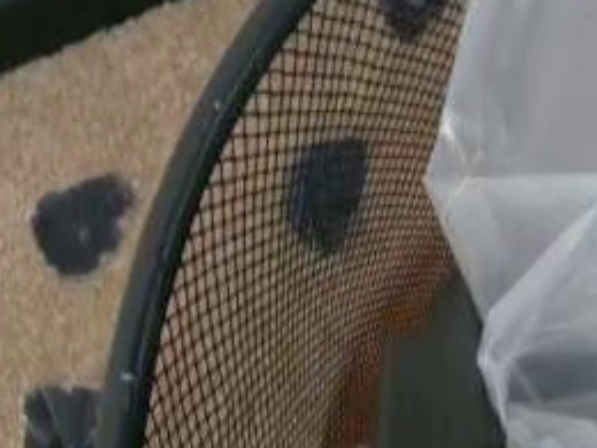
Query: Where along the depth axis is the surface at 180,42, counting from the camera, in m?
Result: 0.510 m.
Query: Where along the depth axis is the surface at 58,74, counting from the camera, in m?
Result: 0.522 m.
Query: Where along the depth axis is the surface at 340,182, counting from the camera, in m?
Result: 0.454 m.
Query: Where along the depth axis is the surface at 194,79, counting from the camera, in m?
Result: 0.499 m.
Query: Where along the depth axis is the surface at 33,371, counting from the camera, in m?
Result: 0.455 m.
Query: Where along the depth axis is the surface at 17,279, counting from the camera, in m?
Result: 0.479 m.
